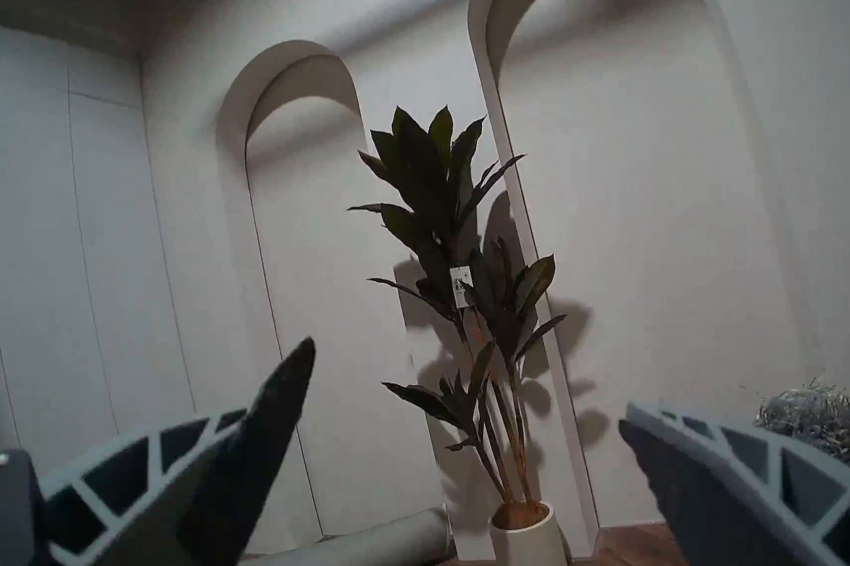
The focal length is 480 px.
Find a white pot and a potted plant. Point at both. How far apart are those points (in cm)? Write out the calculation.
White pot: pixel (532, 564), depth ≈ 139.3 cm
Potted plant: pixel (422, 162), depth ≈ 140.3 cm
Gap across the image ≈ 125.1 cm
Depth gap = 140.3 - 139.3 = 1.0 cm
Total distance = √(gap across the image² + depth gap²) = √(125.1² + 1.0²) = 125.1 cm
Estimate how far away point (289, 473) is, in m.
2.096
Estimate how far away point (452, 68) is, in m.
1.685
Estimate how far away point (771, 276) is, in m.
1.485
